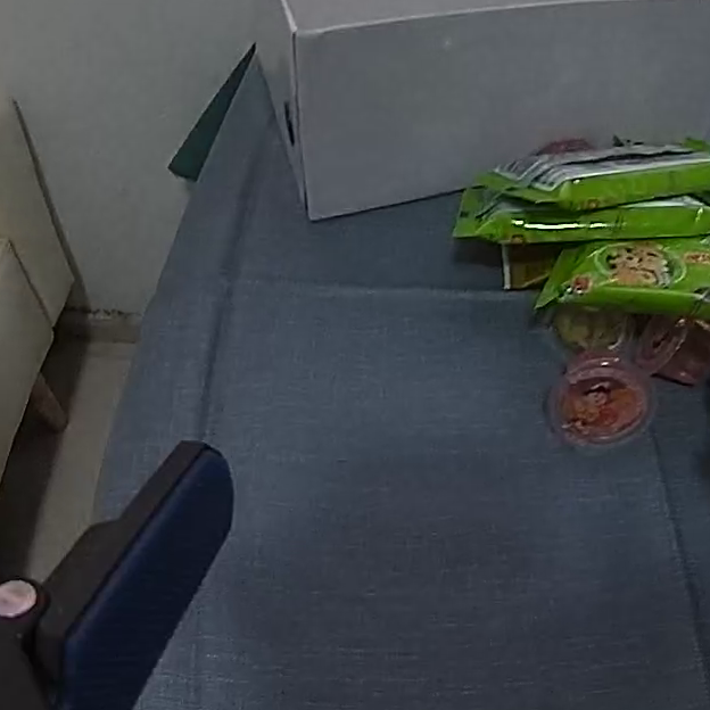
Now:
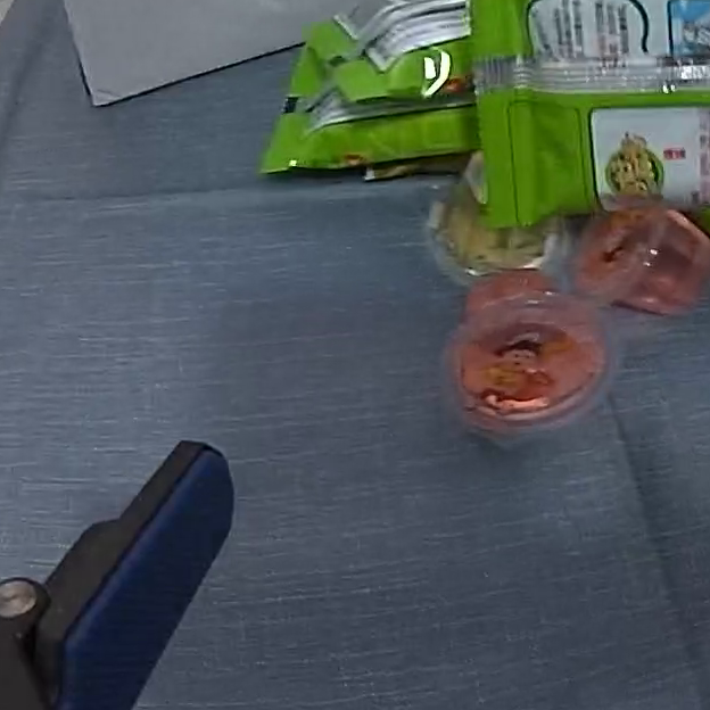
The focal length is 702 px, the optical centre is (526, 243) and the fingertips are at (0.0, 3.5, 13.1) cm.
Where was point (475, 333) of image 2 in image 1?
[571, 380]
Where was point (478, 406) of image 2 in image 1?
[568, 429]
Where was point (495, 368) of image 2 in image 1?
[582, 403]
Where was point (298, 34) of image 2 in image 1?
[456, 184]
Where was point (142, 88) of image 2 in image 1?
[341, 212]
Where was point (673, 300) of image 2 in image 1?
[696, 376]
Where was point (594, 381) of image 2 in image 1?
[641, 419]
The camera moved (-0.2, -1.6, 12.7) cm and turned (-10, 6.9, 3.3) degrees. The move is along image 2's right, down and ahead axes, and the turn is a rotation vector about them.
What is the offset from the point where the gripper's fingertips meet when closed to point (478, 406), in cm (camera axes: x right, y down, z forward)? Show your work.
In image 1: (568, 429)
Lens distortion: small
With the camera's turn undone = (568, 429) rotated by (10, -6.9, -3.3) degrees = (490, 302)
Disparity in y = 302 - 406 = -104 px
Pixels from centre = 302 - 243 = 59 px
Depth = (focal length * move down - pixels from centre * move ahead) / disparity = (702 * (-1.6) - 59 * 12.7) / (-104) = (-1123.2 - 749.3) / (-104) = -1872.5 / (-104) = 18.0 cm
Right of the camera = (x - centre x) * depth / focal length = (478 - 526) * 18.0 / 702 = -1.2 cm
Down from the camera = (y - centre y) * depth / focal length = (406 - 243) * 18.0 / 702 = 4.2 cm
From the fingertips = (right, down, depth) - fingertips = (-1.2, 4.2, 18.0) - (0.0, 3.5, 13.1) = (-1.2, 0.7, 4.9) cm
Between the fingers? no
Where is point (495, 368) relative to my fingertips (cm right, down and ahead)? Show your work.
In image 1: (582, 403)
Lens distortion: small
With the camera's turn undone = (582, 403) rotated by (10, -6.9, -3.3) degrees = (502, 277)
Disparity in y = 277 - 368 = -91 px
Pixels from centre = 277 - 243 = 34 px
Depth = (focal length * move down - pixels from centre * move ahead) / disparity = (702 * (-1.6) - 34 * 12.7) / (-91) = (-1123.2 - 431.8) / (-91) = -1555 / (-91) = 17.1 cm
Right of the camera = (x - centre x) * depth / focal length = (495 - 526) * 17.1 / 702 = -0.8 cm
Down from the camera = (y - centre y) * depth / focal length = (368 - 243) * 17.1 / 702 = 3.0 cm
From the fingertips = (right, down, depth) - fingertips = (-0.8, 3.0, 17.1) - (0.0, 3.5, 13.1) = (-0.8, -0.5, 4.0) cm
Between the fingers? no
